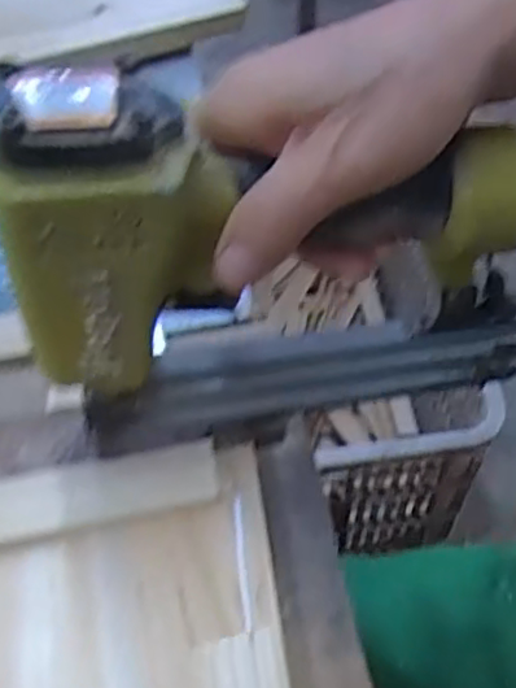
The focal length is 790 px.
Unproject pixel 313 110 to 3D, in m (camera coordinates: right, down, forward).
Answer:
(0.017, -0.073, 0.245)

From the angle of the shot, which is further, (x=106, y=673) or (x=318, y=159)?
(x=106, y=673)

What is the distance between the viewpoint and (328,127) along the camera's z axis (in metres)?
0.243

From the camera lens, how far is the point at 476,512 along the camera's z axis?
1.051 m

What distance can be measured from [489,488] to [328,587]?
31.11 inches

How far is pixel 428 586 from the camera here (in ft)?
1.515

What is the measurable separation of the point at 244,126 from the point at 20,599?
0.210 metres

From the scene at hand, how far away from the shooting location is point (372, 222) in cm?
28.6

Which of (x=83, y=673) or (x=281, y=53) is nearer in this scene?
(x=281, y=53)

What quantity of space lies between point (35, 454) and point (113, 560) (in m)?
0.061

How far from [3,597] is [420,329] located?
0.686 ft

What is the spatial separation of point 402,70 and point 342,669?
0.226m

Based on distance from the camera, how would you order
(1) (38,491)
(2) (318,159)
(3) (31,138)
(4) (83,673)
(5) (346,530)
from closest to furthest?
(3) (31,138) → (2) (318,159) → (4) (83,673) → (1) (38,491) → (5) (346,530)

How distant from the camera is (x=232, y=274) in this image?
0.267 meters

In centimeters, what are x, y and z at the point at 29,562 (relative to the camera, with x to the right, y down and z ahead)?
(-9.5, 9.1, 33.5)

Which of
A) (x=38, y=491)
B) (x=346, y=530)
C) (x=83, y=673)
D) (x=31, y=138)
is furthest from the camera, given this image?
(x=346, y=530)

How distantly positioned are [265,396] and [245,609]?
0.088 meters

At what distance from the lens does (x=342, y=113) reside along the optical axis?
9.50 inches

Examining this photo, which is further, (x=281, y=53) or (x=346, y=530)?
(x=346, y=530)

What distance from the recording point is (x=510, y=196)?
0.286 metres

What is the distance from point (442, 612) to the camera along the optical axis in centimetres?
44.3

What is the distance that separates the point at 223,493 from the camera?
347mm

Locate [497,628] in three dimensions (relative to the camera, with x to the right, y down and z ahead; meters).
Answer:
(0.126, 0.150, 0.420)
